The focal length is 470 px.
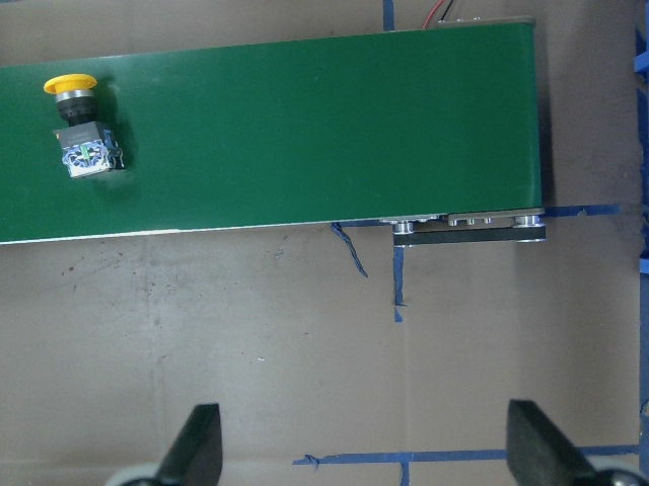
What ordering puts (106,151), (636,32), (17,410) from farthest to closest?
(17,410) → (636,32) → (106,151)

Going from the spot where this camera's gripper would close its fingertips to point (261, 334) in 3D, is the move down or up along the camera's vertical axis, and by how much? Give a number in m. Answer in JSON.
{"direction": "down", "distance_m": 0.034}

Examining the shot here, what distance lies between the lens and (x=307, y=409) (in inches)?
18.73

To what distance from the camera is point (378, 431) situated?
0.474 metres

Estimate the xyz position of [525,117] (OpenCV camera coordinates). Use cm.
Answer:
(16.2, -10.2, 38.3)

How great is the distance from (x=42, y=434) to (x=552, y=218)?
0.562 m

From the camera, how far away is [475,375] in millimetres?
467

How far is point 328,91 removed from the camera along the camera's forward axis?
388 mm

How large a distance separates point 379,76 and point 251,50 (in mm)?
107

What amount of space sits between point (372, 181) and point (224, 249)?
171mm

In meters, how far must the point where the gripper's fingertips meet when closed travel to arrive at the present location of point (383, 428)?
0.342

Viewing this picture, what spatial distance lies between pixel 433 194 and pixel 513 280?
0.142m

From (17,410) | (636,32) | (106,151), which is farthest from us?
(17,410)

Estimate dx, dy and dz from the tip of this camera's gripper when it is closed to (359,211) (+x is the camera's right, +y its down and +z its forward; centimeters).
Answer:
(1.5, -8.4, 23.0)

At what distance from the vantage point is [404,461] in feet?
1.557

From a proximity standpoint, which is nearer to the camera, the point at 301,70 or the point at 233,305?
the point at 301,70

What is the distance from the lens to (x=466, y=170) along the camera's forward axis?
386 millimetres

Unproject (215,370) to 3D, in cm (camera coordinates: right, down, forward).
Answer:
(-11.2, 12.9, 47.7)

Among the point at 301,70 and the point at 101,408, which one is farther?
the point at 101,408

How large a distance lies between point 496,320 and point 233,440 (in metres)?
0.291

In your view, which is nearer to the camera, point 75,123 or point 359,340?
point 75,123

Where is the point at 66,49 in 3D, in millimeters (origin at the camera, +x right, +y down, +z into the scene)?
(-258, -193, 466)

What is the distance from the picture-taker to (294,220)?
39.3cm

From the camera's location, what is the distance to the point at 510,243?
1.503ft

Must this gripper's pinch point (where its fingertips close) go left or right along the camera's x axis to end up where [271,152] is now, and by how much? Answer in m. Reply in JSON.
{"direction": "left", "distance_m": 0.058}

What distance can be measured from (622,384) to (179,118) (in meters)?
0.484

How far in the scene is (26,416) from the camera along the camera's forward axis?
487 millimetres
